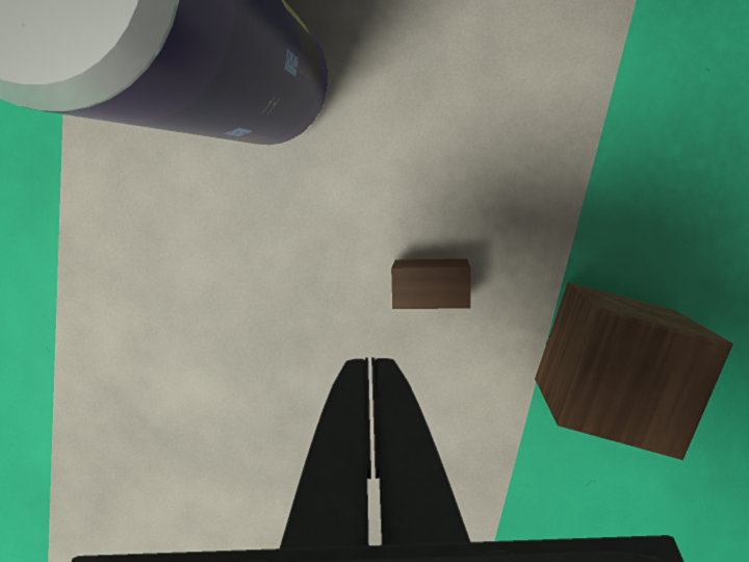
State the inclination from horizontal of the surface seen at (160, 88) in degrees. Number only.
90
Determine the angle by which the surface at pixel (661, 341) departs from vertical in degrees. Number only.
90
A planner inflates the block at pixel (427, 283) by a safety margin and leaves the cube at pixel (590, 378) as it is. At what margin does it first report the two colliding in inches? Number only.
1.5
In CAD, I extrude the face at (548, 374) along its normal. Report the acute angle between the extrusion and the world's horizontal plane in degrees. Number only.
0
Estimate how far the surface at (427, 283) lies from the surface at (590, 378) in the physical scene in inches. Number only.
2.7
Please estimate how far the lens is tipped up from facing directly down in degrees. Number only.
14
